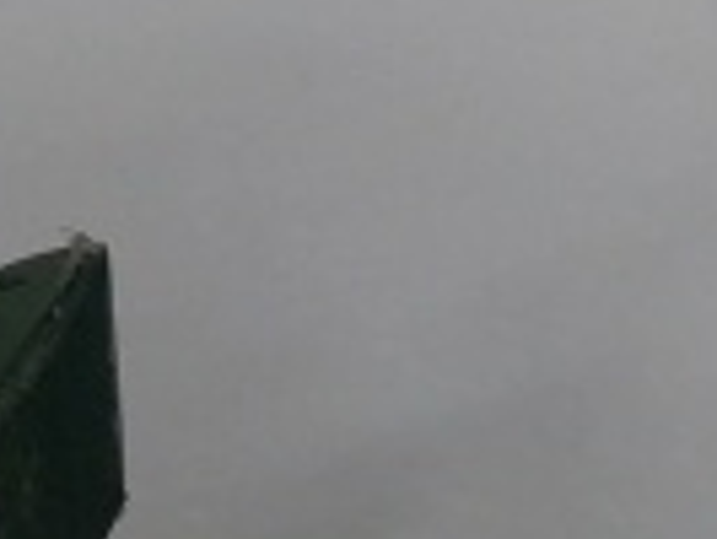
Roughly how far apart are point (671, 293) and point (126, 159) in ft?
0.266

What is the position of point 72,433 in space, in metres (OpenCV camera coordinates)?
(-0.021, 0.012, 0.088)

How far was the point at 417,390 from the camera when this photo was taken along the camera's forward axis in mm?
154

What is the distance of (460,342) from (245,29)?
2.52 inches

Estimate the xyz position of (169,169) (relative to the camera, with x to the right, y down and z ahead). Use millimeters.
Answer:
(-27, -14, 169)

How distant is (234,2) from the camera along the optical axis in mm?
190

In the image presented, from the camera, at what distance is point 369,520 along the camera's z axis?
14.3 cm

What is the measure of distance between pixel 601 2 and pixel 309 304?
82mm

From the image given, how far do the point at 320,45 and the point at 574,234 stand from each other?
51 millimetres

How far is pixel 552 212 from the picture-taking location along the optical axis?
0.570 ft

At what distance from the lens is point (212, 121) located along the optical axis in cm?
17.5

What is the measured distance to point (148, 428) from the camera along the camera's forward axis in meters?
0.147

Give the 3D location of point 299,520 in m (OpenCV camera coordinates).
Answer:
(-0.007, 0.030, 0.142)

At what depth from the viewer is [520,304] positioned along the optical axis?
164 millimetres

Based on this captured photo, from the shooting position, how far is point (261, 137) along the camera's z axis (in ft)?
0.573

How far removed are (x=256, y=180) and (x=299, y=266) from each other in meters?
0.016

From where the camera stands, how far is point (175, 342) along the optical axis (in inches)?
6.04
